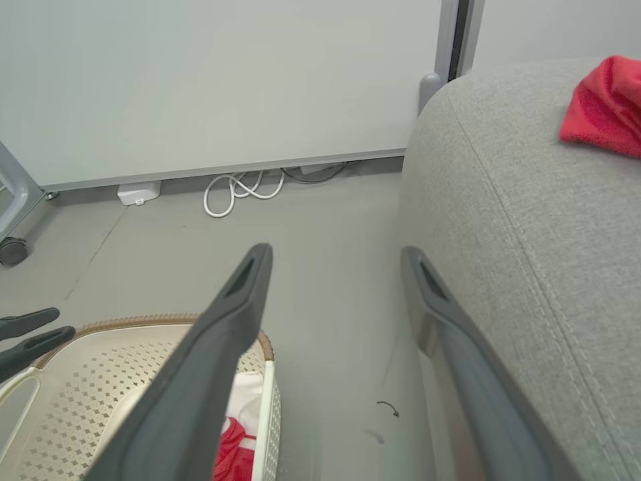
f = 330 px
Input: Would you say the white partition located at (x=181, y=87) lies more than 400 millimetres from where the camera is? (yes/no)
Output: Yes.
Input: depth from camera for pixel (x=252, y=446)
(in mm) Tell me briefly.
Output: From where the picture was taken, pixel (x=252, y=446) is about 378 millimetres away.
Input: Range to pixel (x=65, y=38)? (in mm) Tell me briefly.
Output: Pixel (x=65, y=38) sits 571 millimetres from the camera.
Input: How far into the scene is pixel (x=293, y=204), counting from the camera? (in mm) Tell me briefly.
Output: Seen from the camera, pixel (x=293, y=204) lies at a depth of 768 millimetres.
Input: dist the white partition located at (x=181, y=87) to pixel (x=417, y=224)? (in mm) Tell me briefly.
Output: The distance of the white partition located at (x=181, y=87) from pixel (x=417, y=224) is about 546 millimetres.
